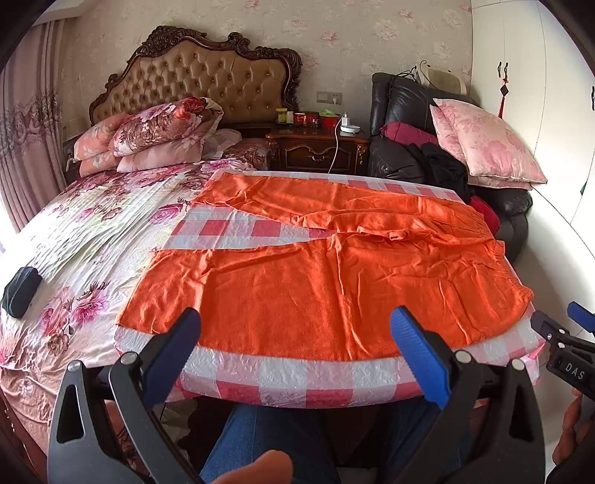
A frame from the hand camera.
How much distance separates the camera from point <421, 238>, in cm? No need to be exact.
43 centimetres
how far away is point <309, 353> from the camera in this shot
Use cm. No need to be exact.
27 centimetres
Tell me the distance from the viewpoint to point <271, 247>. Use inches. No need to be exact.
16 inches
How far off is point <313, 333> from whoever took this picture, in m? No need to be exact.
0.29 metres
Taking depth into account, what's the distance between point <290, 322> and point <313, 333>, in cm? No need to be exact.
4 centimetres
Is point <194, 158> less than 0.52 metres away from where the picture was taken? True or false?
false
